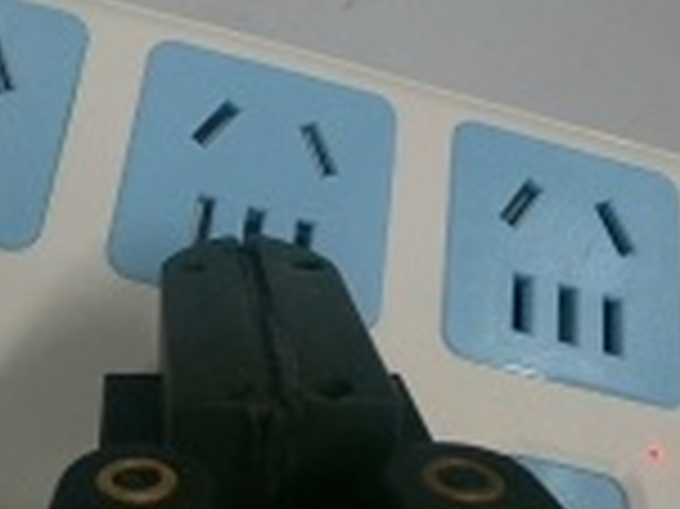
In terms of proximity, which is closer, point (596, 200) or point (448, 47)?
point (596, 200)

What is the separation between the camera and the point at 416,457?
7.8 cm

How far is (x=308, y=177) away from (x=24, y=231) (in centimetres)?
3.7

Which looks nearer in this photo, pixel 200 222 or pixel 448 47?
pixel 200 222

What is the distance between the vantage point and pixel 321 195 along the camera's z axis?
127 mm

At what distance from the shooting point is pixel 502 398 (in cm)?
12.5

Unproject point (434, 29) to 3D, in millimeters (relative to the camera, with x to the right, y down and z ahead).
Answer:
(16, -41, 185)

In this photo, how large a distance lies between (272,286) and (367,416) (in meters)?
0.018

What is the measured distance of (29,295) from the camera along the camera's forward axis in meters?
0.109

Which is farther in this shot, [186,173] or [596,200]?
[596,200]

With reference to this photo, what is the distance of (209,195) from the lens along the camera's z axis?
0.398 ft

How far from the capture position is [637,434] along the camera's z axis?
0.130 meters

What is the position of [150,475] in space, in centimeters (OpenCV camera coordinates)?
(-1.4, 1.7, 7.2)

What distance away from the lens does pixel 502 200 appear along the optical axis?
0.137m

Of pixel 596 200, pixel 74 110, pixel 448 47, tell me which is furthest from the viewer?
pixel 448 47

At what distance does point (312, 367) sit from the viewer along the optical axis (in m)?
0.082

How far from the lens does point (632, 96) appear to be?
195 mm

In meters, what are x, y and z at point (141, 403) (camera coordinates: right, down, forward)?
(-0.019, 0.014, 0.091)

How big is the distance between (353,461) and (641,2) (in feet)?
0.502

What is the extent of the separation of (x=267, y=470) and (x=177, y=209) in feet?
0.161

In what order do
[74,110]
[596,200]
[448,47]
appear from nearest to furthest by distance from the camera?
[74,110] → [596,200] → [448,47]

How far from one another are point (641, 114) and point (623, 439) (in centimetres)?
8.3

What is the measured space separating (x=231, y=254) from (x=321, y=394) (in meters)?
0.032
